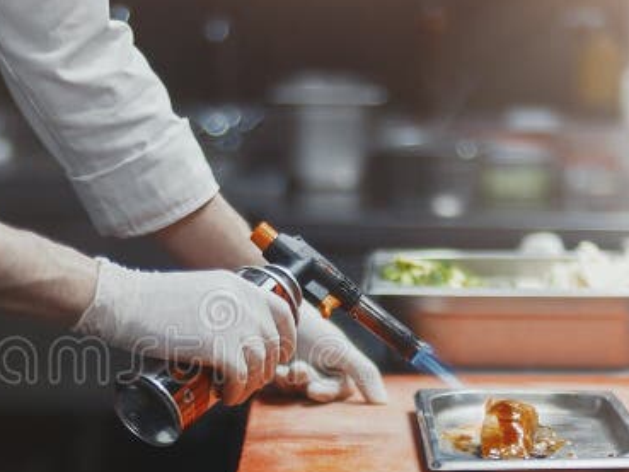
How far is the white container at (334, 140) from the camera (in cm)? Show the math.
Endpoints: (327, 72), (327, 194)
Actual size ≈ 24.1 cm
Apparent size = 194 - 72 = 122 px
Focal length ≈ 1560 px
Distance from the camera = focal length · actual size / apparent size = 1560 · 24.1 / 122 = 308.2 cm
